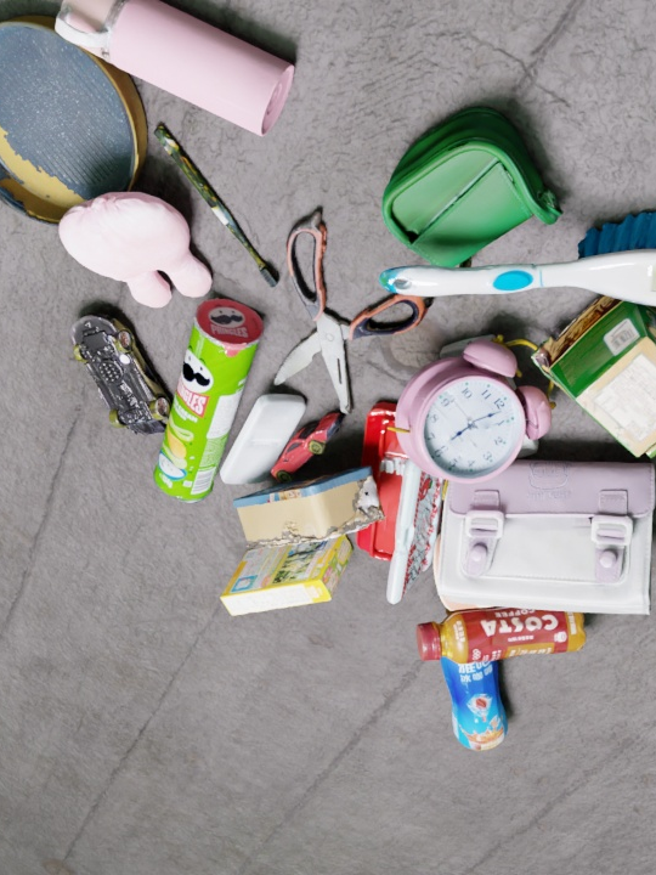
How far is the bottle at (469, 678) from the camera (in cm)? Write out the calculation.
Endpoints: (459, 612), (482, 750)
Actual size ≈ 16.1 cm
Size in the image = √((482 − 459)² + (750 − 612)²) = 140 px
Focal length ≈ 1110 px
Distance = focal length × actual size ÷ size in the image = 1110 × 16.1 ÷ 140 = 127.7 cm
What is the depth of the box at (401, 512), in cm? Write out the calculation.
Endpoints: (382, 400), (396, 603)
Actual size ≈ 21.1 cm
Size in the image = √((396 − 382)² + (603 − 400)²) = 203 px
Distance = focal length × actual size ÷ size in the image = 1110 × 21.1 ÷ 203 = 115.4 cm
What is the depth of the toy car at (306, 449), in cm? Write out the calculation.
Endpoints: (270, 475), (344, 414)
Actual size ≈ 10.1 cm
Size in the image = √((344 − 270)² + (475 − 414)²) = 96 px
Distance = focal length × actual size ÷ size in the image = 1110 × 10.1 ÷ 96 = 116.8 cm
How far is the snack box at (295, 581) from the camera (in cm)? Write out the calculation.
Endpoints: (229, 580), (349, 562)
Actual size ≈ 13.8 cm
Size in the image = √((349 − 229)² + (580 − 562)²) = 121 px
Distance = focal length × actual size ÷ size in the image = 1110 × 13.8 ÷ 121 = 126.6 cm
